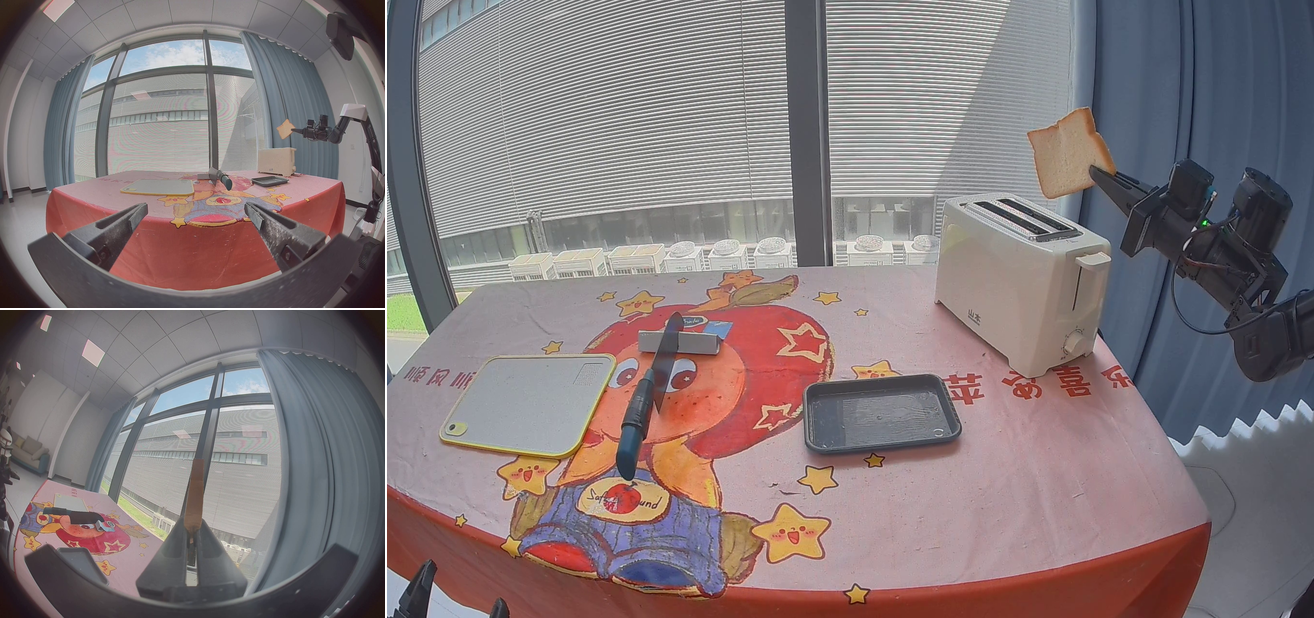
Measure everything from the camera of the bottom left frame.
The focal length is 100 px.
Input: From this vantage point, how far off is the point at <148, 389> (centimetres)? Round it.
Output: About 196 centimetres.
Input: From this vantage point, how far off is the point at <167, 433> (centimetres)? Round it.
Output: About 130 centimetres.
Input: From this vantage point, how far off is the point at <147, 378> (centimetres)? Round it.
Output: About 169 centimetres.
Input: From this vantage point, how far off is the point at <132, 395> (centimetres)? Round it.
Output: About 217 centimetres.
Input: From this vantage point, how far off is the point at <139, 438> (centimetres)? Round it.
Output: About 166 centimetres.
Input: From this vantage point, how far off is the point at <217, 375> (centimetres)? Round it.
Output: About 108 centimetres.
